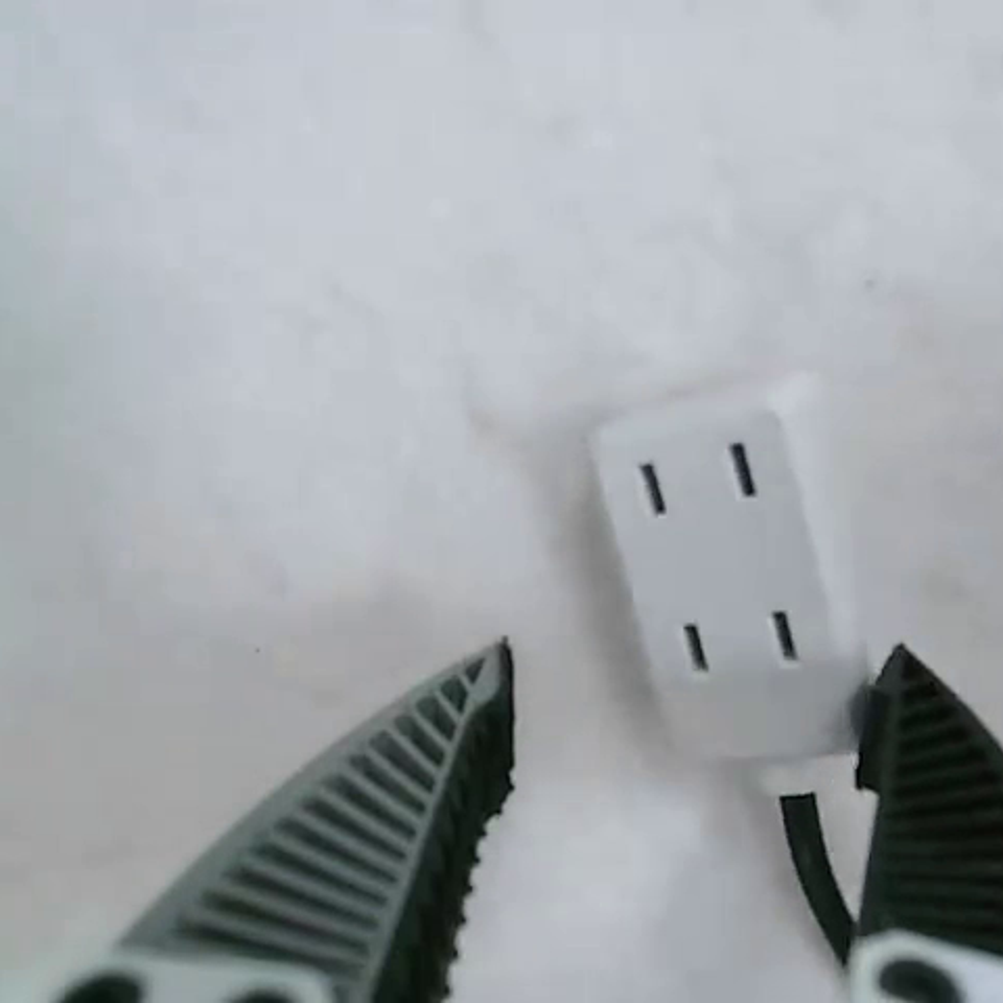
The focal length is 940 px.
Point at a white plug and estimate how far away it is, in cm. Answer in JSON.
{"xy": [721, 492], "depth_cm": 12.1}
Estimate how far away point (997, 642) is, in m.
0.138
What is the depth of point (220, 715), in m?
0.155
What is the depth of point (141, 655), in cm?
15.5
